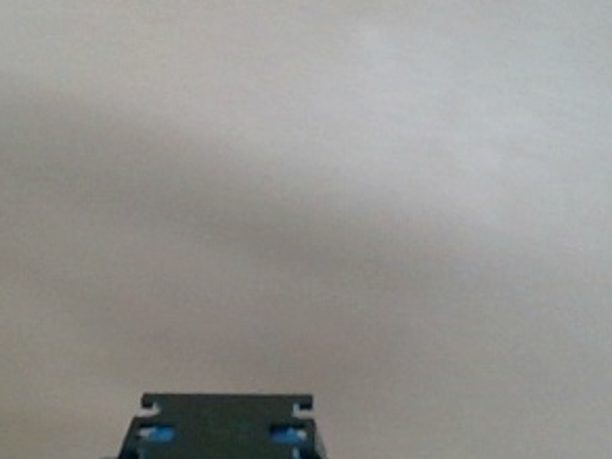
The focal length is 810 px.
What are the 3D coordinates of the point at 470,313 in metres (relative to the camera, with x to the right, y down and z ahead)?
(0.093, 0.048, 0.467)

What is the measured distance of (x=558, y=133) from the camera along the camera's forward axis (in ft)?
1.479

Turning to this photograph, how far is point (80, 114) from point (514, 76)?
0.252m

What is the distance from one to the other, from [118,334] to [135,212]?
0.075m

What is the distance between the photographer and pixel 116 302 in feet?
1.605

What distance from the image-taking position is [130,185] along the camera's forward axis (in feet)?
1.577

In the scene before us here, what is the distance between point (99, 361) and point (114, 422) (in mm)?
39

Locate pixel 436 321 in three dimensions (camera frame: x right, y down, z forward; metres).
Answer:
(0.075, 0.053, 0.469)

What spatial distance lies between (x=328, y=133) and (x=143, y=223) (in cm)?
12.2

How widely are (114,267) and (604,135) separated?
29.2 centimetres

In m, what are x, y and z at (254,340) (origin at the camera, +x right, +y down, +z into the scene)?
(-0.031, 0.066, 0.482)

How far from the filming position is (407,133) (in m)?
0.460

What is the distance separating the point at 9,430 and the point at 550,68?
39.1 centimetres

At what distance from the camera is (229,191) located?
1.557 ft

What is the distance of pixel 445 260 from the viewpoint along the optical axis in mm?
465

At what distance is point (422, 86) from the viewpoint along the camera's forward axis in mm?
456

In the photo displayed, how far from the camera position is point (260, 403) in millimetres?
157

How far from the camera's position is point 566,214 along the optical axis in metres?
0.455
